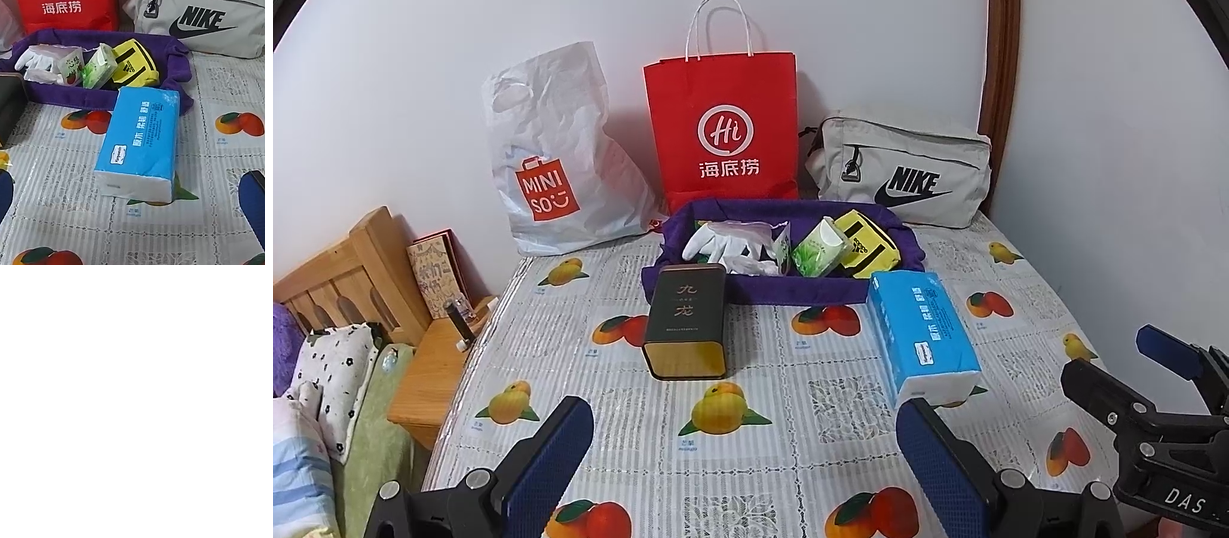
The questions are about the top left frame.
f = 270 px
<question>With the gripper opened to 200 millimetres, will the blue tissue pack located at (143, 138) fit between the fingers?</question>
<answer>yes</answer>
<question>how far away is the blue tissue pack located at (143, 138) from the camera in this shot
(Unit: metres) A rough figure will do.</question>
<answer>Somewhere near 0.32 metres.</answer>
